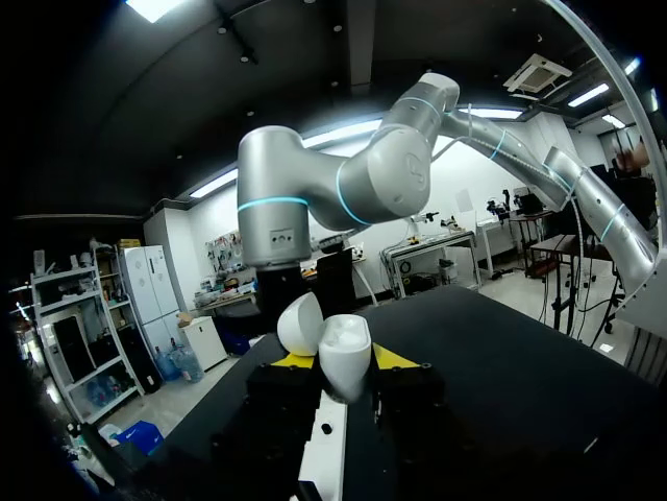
Find the depth of the point at column 217, row 305. Use cm.
=> 269.3 cm
Give me the range from the camera to the point at column 239, row 110. Use cm.
=> 226.9 cm
I'm wondering how far the point at column 279, row 249 is from the point at column 250, row 257. Use cm.
=> 3.8 cm
Can you tell how much farther the camera is from the point at column 219, row 237 than from the point at column 279, row 249? Use cm.
=> 300.3 cm
ok so the point at column 299, row 201 and the point at column 404, row 304, which one is further away from the camera in this shot
=> the point at column 404, row 304
Quick check: how far is the point at column 239, row 110 from the point at column 217, row 305? Use cm.
=> 281.4 cm
So how far away from us is the point at column 250, row 257 in this picture? Use cm.
=> 24.4 cm
